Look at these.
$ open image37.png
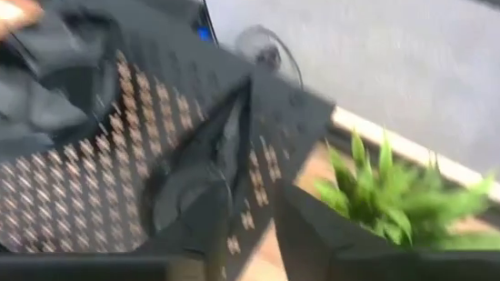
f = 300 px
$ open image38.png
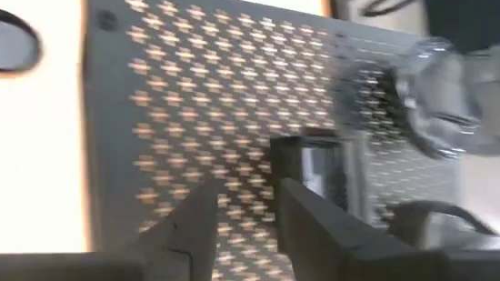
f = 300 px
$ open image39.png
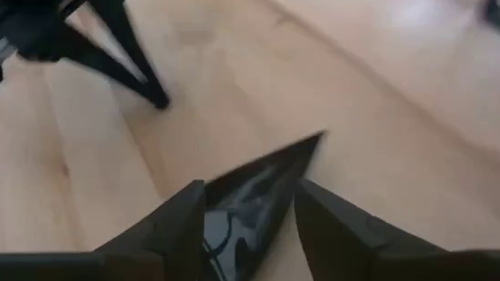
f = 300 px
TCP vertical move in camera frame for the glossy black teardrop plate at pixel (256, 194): down
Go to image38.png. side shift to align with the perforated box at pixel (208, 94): 2 cm left
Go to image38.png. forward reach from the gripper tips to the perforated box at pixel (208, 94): 6 cm
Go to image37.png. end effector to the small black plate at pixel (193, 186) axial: 5 cm
